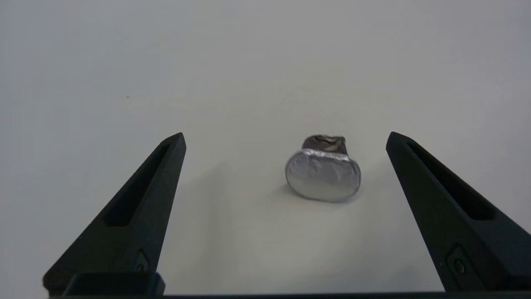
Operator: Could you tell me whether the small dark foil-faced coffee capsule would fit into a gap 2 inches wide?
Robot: yes
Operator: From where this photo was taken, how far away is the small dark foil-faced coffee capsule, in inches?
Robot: 5.0
